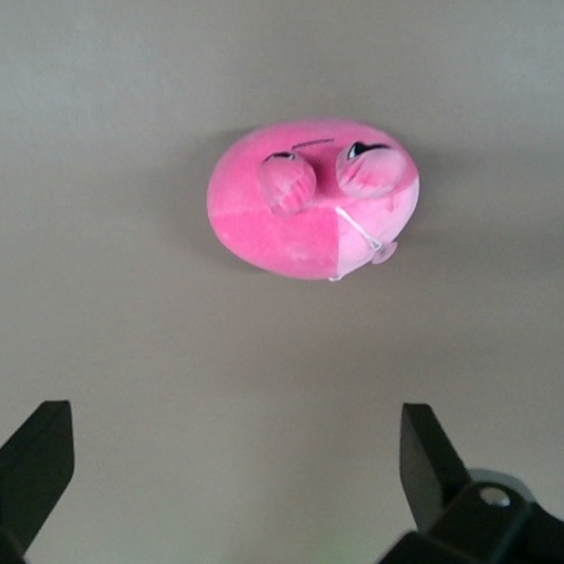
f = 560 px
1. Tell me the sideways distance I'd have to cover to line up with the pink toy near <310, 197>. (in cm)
Right 3.8cm.
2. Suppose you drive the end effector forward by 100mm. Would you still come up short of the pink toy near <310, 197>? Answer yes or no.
Yes.
